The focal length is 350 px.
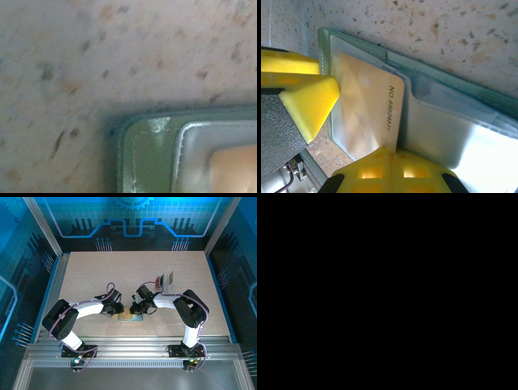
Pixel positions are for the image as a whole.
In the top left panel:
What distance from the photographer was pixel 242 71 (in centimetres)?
9.5

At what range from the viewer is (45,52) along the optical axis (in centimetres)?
8.0

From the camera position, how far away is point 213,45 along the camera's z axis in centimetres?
9.1

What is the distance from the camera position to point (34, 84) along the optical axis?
0.081 meters

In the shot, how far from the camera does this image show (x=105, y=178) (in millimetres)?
90

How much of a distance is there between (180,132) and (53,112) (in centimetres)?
3.2

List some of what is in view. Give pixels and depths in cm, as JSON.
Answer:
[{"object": "table", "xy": [137, 1], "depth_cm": 8.4}, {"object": "card holder", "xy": [141, 180], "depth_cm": 8.8}]

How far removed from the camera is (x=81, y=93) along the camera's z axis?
8.4 cm

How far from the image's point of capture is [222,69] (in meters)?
0.093

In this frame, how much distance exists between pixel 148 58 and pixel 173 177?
0.031 meters

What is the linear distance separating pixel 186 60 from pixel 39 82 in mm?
37

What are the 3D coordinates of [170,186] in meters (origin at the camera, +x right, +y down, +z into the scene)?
(0.011, 0.024, 0.090)

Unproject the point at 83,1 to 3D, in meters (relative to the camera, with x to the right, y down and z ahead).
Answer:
(-0.010, -0.022, 0.081)

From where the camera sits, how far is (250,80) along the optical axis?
9.6 centimetres
